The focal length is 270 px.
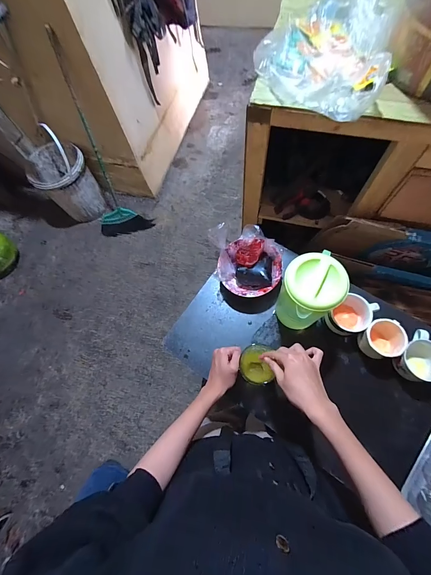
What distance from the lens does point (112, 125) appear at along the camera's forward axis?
1340mm

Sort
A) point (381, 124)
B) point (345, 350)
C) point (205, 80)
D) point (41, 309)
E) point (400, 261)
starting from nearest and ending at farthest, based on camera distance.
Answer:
point (381, 124)
point (345, 350)
point (400, 261)
point (41, 309)
point (205, 80)

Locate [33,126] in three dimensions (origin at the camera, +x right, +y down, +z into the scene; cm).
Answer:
(-101.7, -90.0, 149.5)

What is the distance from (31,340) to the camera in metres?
1.398

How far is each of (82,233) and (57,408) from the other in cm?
100.2

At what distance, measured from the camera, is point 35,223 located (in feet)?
5.553

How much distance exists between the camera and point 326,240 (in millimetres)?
780

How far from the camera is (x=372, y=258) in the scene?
767mm

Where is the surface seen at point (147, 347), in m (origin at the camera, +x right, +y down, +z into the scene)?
(-0.348, 0.310, 1.371)

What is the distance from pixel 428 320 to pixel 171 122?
1.726m

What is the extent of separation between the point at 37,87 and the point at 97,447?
1674mm

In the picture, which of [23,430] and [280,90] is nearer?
[280,90]

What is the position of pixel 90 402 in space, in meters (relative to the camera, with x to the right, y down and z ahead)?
(-0.597, 0.548, 1.273)

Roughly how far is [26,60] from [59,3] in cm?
36.2

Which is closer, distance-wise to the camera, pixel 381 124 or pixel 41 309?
pixel 381 124

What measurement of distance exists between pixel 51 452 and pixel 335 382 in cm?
130.1

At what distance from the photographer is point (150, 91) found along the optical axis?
55.87 inches

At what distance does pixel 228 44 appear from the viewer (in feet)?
6.926

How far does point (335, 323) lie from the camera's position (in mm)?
581

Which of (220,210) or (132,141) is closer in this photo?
(132,141)

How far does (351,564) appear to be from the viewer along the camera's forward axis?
218mm

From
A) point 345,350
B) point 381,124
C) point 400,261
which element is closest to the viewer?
point 381,124

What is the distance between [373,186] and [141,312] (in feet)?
3.862
